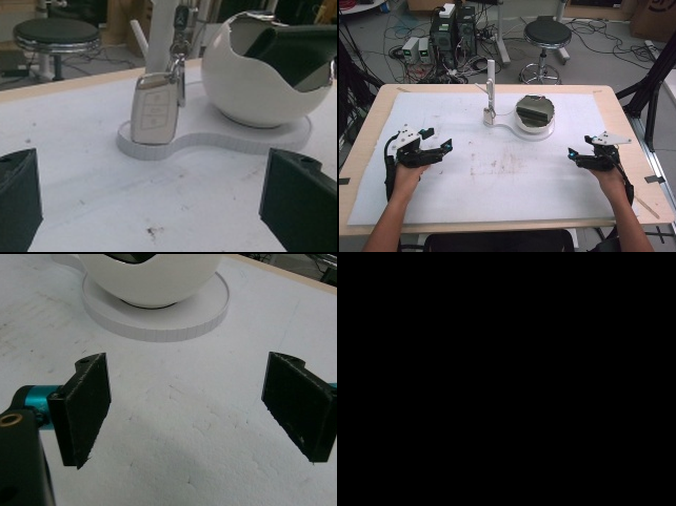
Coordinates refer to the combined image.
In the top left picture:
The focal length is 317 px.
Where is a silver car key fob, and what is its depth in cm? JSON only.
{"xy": [153, 114], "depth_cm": 28.0}
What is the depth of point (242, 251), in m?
0.219
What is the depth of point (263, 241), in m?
0.228
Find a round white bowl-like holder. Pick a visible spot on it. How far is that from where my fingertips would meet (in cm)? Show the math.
Where the fingertips would meet: pixel (150, 186), depth ≈ 11.4 cm
Round white bowl-like holder: pixel (252, 86), depth ≈ 29.9 cm
Forward = object depth - fingertip depth = 29.9 - 11.4 = 18.5 cm
Right of the fingertips ≈ 11.3 cm
Down from the fingertips ≈ -8.3 cm
Total distance = √(forward² + right² + down²) = √(18.5² + 11.3² + (-8.3)²) = 23.2 cm
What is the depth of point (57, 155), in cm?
29.1
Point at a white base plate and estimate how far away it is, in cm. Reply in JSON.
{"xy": [222, 139], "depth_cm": 32.6}
